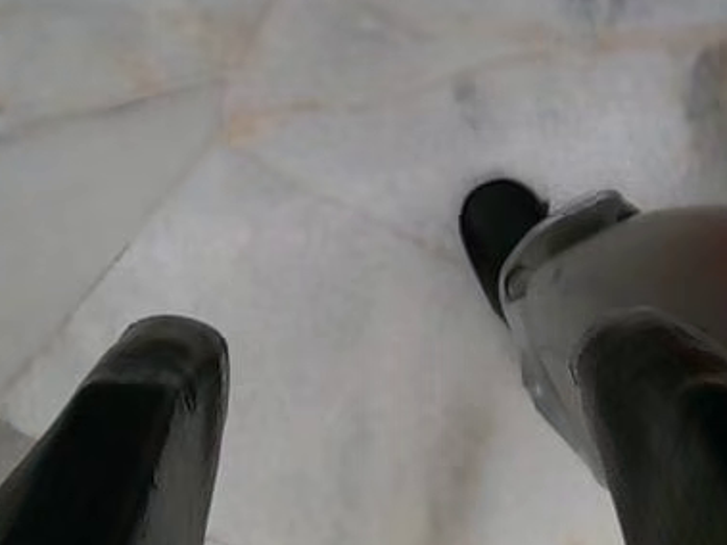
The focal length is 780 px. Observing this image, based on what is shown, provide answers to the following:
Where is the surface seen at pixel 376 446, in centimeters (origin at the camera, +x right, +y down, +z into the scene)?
(1.2, 14.3, 63.8)

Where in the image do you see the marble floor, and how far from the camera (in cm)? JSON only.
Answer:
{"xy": [121, 137], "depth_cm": 64.7}

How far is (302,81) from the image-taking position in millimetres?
624

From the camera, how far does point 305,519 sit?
654 millimetres

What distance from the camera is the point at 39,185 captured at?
0.660 metres

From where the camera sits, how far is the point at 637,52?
1.955 ft

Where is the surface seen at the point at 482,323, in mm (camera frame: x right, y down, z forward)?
(94, 41, 619)

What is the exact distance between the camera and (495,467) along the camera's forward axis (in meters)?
0.623

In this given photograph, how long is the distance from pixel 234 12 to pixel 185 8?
4.1 cm

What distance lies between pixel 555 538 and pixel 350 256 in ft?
0.919

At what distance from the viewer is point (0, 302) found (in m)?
0.675

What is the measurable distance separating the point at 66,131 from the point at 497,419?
1.394 ft

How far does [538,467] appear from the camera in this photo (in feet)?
2.028

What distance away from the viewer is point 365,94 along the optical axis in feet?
2.031

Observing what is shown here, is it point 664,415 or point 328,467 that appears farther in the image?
point 328,467

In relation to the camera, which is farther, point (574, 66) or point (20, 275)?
point (20, 275)

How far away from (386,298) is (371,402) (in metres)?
0.086
